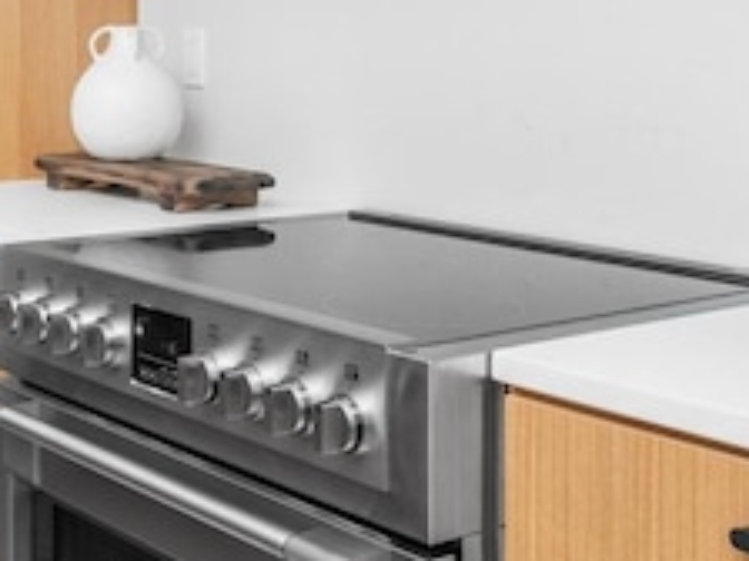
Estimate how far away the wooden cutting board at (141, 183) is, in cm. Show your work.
Opposite edges: (42, 176), (272, 188)
Real size: about 37.2 cm
Size in pixels = sqrt((272 - 42)^2 + (188 - 176)^2) = 230 px
Focal length: about 1480 px
Distance from the camera = focal length * real size / size in pixels = 1480 * 37.2 / 230 = 239.4 cm
